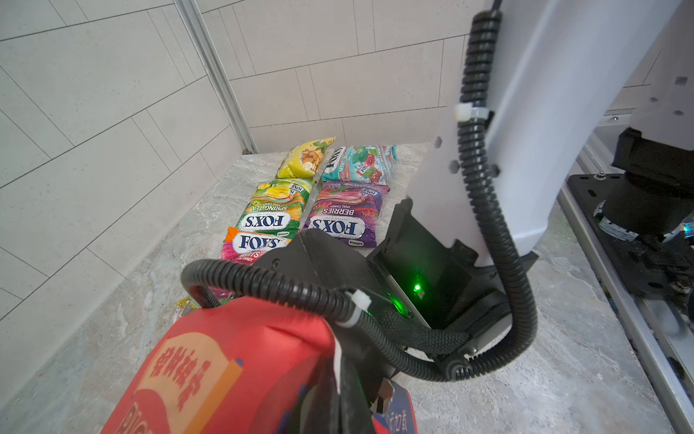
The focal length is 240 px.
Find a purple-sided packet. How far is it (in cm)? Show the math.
Location: (348, 204)
Edge pixels: (314, 203), (377, 218)
Apparent span = √((377 - 314)² + (218 - 203)²) = 65 px
Actual span ≈ 11.6 cm
Depth = focal length × actual span / apparent span = 240 × 11.6 / 65 = 42.8 cm
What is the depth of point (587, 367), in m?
0.227
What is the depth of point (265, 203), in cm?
47.1
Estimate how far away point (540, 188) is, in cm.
9.4
